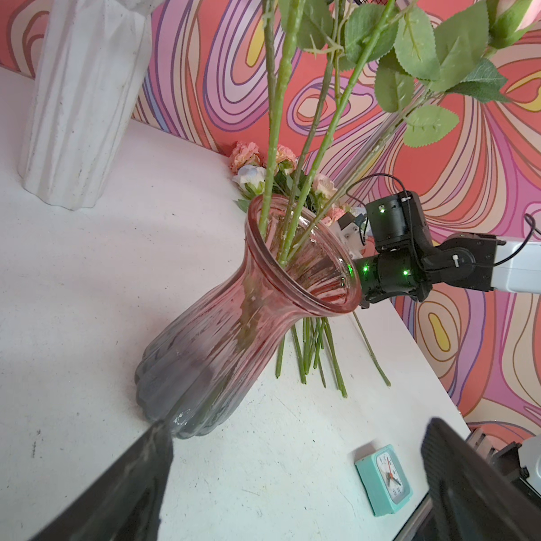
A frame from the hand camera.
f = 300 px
From the camera's view, which side of the white vase at (95, 57) faces away from the teal clock at (381, 472), right or left, so a sideways reach there won't hit the teal clock at (381, 472)?
(a) right
(b) left
b
Suppose the frame gets spun around a half turn. Would the white vase at (95, 57) then be to the right or left of the teal clock at (381, 472)?
(a) right
(b) left
a
In a depth map from this camera where larger values mean farther, would the teal clock at (381, 472) have a smaller value than the white vase at (95, 57)?
(a) yes
(b) no
b
